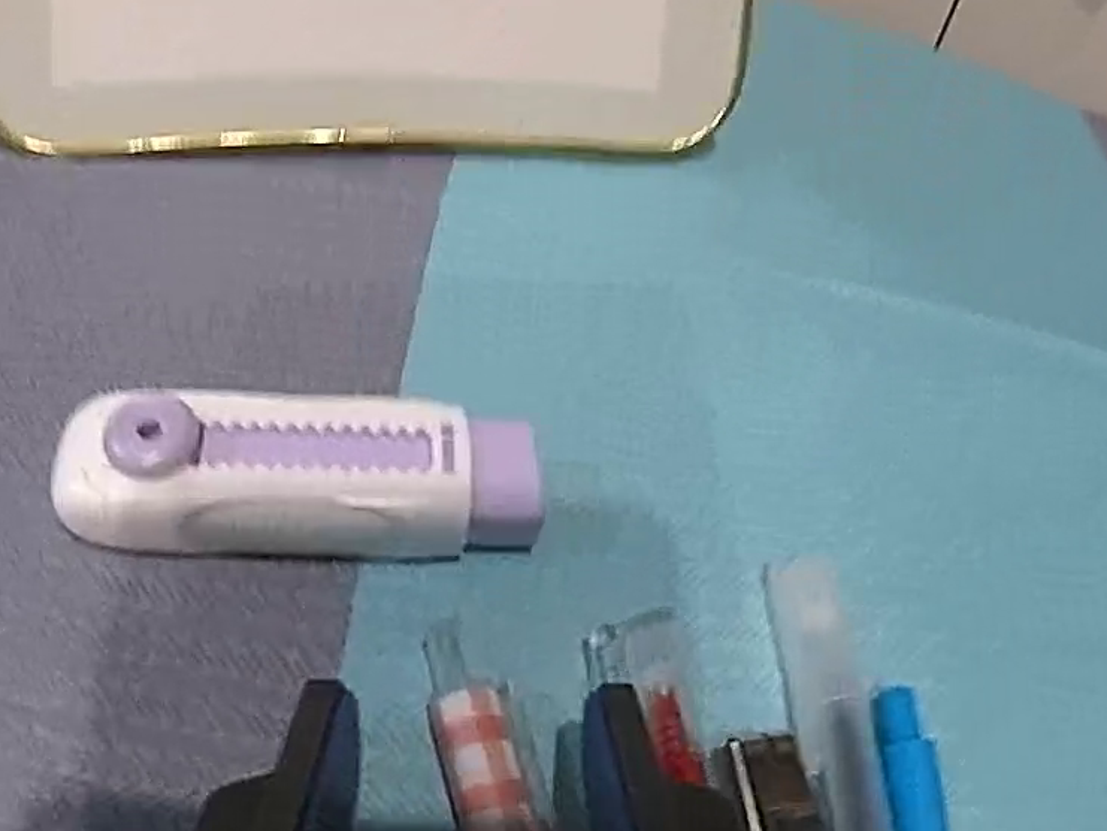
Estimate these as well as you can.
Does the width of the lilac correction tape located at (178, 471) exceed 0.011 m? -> yes
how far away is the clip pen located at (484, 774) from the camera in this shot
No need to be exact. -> 12 cm
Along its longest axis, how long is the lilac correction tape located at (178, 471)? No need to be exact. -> 8 cm
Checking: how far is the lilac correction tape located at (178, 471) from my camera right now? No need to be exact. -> 13 cm
